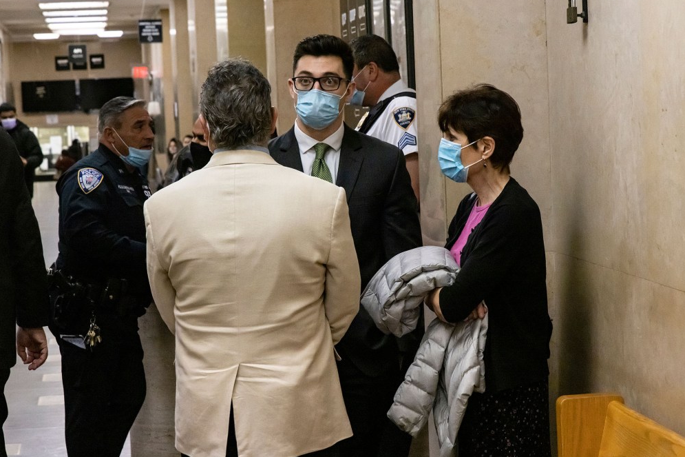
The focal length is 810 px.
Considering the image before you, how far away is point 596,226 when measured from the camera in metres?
2.76

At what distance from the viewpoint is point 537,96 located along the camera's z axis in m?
3.27

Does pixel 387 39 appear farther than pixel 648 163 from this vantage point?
Yes

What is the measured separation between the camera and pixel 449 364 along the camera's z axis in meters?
2.53

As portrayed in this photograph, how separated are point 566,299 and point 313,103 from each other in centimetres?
124

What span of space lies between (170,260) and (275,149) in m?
1.00

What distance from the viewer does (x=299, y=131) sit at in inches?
114

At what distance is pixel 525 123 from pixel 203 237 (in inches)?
68.9

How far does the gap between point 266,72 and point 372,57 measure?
6.01m

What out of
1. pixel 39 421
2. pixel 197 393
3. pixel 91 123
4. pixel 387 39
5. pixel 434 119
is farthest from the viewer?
pixel 91 123

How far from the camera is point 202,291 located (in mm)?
2001

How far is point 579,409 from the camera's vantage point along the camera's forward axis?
2.56 metres

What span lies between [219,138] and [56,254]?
922 centimetres

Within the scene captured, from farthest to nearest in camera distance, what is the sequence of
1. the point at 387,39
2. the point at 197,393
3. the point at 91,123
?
the point at 91,123, the point at 387,39, the point at 197,393

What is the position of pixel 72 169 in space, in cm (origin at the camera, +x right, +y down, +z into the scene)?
(-111, -24, 335)

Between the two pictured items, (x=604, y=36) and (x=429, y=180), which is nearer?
(x=604, y=36)

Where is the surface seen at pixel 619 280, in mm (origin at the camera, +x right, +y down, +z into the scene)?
(873, 162, 2557)

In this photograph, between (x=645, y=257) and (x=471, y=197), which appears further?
(x=471, y=197)

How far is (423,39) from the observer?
11.3 feet

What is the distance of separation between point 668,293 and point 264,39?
9101 mm

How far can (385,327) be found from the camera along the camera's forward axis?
8.55 ft

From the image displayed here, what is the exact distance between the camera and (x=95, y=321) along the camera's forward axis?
3301mm

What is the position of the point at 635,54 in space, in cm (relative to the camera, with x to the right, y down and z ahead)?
(86, -51, 239)
